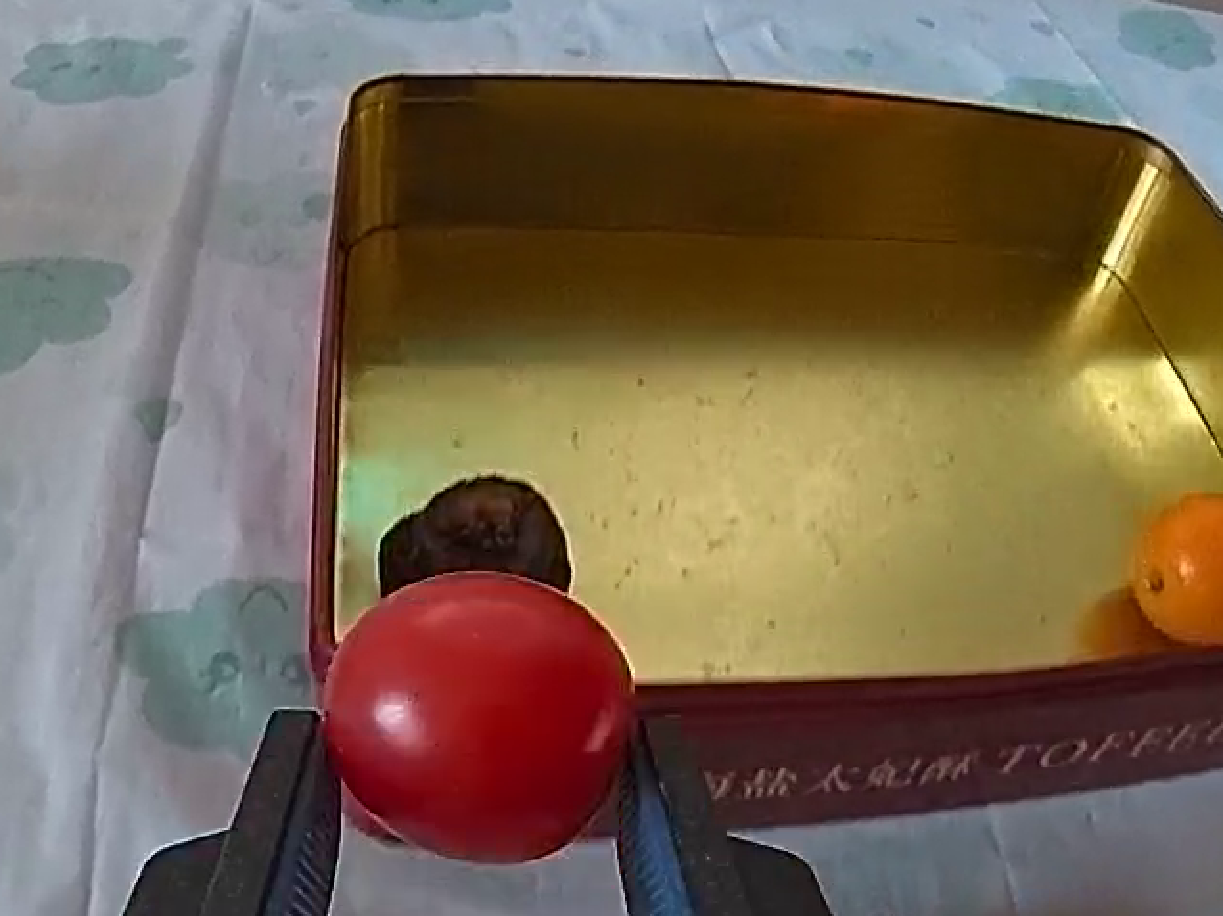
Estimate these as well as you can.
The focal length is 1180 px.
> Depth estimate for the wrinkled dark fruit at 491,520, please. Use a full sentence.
From the viewpoint of this photo, the wrinkled dark fruit at 491,520 is 21.6 cm away.
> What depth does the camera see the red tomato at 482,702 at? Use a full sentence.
Seen from the camera, the red tomato at 482,702 lies at a depth of 10.6 cm.
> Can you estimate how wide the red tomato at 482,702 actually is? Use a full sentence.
The red tomato at 482,702 is approximately 2.9 cm in width.
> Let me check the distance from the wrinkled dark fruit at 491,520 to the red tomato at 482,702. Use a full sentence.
Taking depth into account, the wrinkled dark fruit at 491,520 and the red tomato at 482,702 are 11.1 cm apart.
